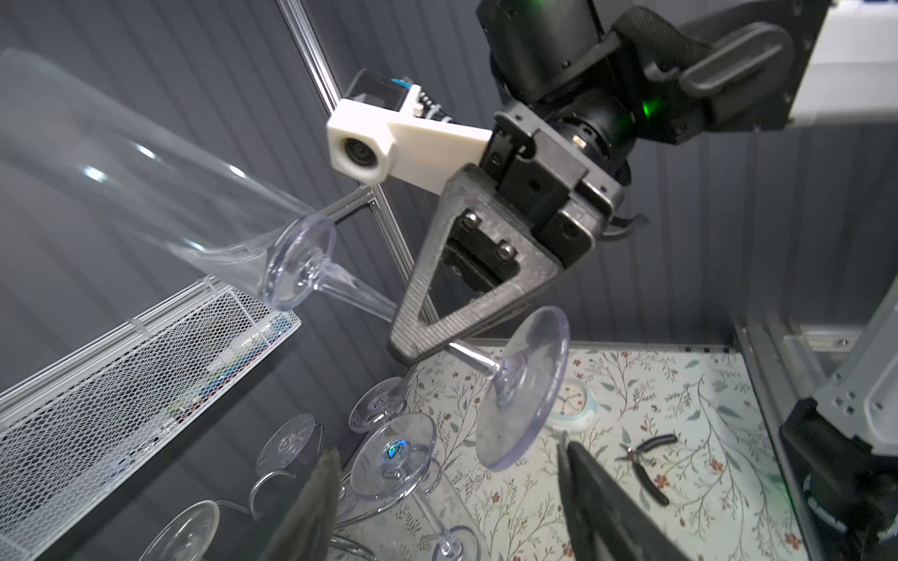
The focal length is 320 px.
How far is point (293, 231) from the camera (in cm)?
12.5
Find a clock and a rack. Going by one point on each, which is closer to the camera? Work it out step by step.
Clock: at (575, 410), depth ≈ 56.6 cm
Rack: at (98, 412), depth ≈ 34.6 cm
Compare the depths: 34.6 < 56.6
Closer to the camera: rack
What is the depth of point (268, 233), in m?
0.12
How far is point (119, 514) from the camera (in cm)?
42.4
